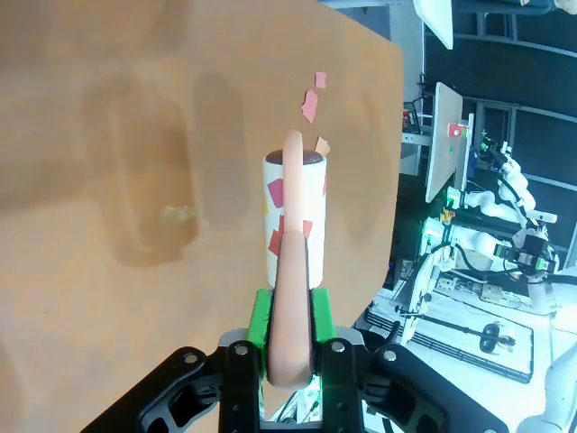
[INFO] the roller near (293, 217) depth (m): 0.19
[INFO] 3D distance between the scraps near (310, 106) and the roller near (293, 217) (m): 0.24
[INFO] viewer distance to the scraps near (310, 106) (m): 0.38
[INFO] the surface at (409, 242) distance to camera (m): 1.67
